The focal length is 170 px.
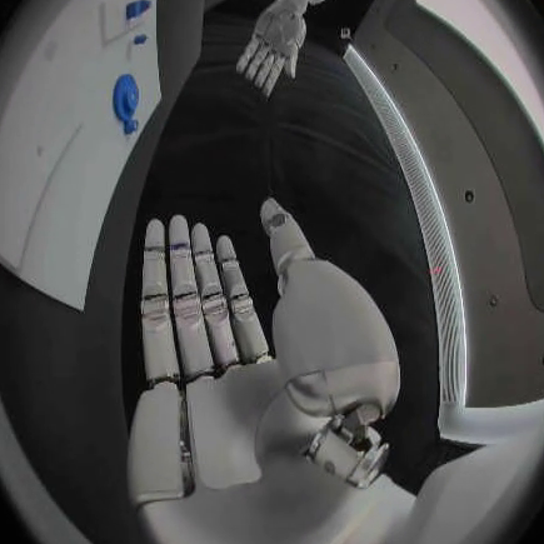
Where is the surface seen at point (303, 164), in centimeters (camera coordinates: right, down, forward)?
(17.2, -47.0, 83.5)

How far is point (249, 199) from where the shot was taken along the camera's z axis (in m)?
0.688

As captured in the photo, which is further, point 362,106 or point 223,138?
point 362,106

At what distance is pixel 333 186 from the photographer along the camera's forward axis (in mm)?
873

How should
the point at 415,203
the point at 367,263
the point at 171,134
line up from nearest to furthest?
the point at 171,134 < the point at 367,263 < the point at 415,203

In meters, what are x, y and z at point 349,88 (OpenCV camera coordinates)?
(0.916, -1.720, 1.379)

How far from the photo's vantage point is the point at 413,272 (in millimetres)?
977

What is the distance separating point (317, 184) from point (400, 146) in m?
1.270

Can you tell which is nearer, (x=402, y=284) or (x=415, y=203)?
(x=402, y=284)

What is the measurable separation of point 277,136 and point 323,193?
36.2cm

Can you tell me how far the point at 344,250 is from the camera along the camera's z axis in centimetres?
80.8

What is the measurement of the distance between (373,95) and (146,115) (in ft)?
7.815

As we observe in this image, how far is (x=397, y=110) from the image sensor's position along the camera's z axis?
116.4 cm

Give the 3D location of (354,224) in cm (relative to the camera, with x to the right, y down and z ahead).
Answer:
(46.7, -21.3, 86.7)

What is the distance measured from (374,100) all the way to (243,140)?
1.891m

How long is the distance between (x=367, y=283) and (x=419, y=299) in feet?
1.953

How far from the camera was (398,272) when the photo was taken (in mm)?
915

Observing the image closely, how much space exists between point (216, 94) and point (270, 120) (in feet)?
1.153

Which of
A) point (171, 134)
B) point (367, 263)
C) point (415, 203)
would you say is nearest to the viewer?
point (171, 134)

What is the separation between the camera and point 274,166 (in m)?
0.766

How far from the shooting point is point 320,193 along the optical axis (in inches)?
32.74

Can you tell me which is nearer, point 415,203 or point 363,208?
point 363,208

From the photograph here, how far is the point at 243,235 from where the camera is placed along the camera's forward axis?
0.652 meters
